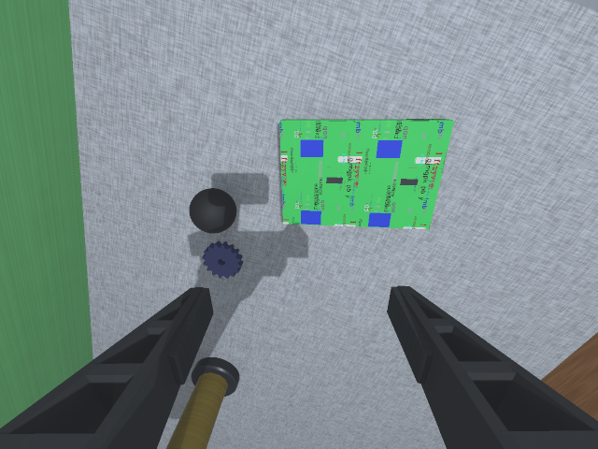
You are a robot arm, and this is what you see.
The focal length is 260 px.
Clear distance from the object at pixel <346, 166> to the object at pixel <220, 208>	5.9cm
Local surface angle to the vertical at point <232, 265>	89°
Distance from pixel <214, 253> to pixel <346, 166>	22.1cm
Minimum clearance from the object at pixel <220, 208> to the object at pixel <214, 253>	3.3cm
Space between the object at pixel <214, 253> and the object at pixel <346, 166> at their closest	9.0cm
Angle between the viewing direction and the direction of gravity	26°
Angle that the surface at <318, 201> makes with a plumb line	90°
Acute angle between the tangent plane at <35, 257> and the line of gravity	0°
